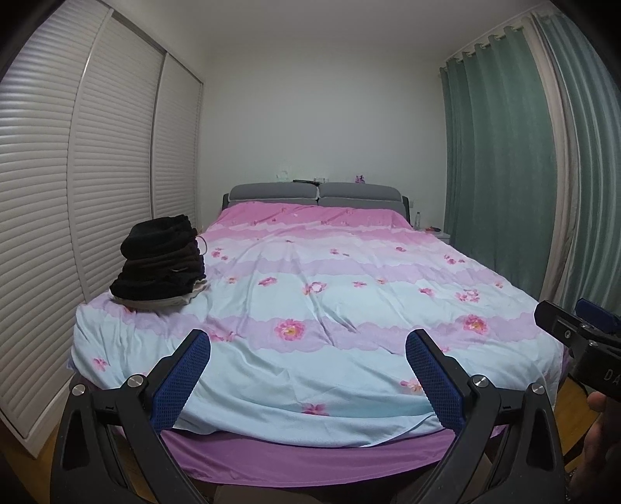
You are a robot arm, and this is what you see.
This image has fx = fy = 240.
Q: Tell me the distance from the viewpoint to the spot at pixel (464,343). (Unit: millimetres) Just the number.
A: 508
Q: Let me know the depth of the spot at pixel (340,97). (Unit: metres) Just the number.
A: 2.214
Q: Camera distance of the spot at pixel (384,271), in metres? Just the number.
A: 0.919
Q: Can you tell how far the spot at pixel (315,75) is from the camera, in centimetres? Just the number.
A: 213.3
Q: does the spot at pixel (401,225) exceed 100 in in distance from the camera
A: No
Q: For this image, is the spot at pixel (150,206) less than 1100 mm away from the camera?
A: No
